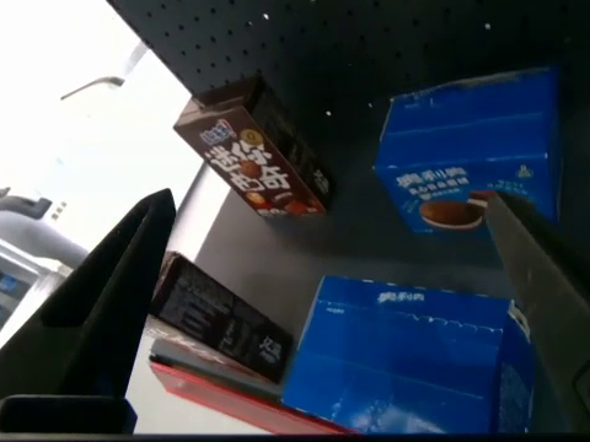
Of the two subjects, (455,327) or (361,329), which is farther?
(361,329)

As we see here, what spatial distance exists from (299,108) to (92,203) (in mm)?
1464

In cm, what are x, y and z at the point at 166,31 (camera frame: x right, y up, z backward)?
(-13.6, 20.1, -42.6)

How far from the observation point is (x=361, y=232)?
1.236ft

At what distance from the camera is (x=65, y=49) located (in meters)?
2.104

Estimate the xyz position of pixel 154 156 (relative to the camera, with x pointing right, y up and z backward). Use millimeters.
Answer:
(-642, 294, -1839)

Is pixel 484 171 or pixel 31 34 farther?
pixel 31 34

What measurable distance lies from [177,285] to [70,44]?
7.832ft

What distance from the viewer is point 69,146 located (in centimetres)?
181.1

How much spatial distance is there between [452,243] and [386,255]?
0.056 meters

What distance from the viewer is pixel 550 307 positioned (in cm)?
8.9

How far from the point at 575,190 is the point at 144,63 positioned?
6.856 feet

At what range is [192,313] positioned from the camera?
0.853 ft

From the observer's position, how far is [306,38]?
1.225ft

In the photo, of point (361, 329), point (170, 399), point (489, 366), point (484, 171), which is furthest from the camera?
point (170, 399)

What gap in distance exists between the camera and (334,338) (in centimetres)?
22.4

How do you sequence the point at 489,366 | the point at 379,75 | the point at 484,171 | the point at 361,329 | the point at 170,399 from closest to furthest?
the point at 489,366 → the point at 361,329 → the point at 484,171 → the point at 379,75 → the point at 170,399

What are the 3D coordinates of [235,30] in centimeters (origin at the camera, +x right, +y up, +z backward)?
(-5.8, 18.7, -39.4)

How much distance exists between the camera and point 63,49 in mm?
2096

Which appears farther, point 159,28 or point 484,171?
point 159,28

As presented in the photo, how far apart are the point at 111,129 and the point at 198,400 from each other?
5.577ft

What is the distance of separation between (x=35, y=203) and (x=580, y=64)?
178.1 cm

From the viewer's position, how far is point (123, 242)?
10.2 centimetres
